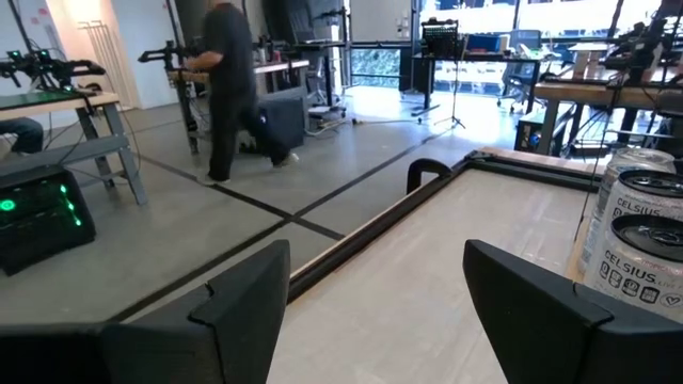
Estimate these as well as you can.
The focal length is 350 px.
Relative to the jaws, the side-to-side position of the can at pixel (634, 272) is 162 millimeters right.
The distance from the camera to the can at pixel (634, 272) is 204 millimeters.
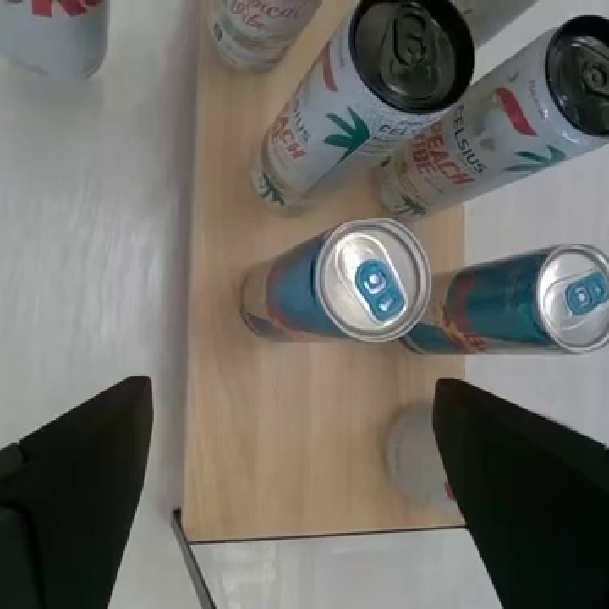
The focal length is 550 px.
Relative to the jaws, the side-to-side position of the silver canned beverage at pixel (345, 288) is 30 millimeters right.
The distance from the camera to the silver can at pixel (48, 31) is 291 millimeters.
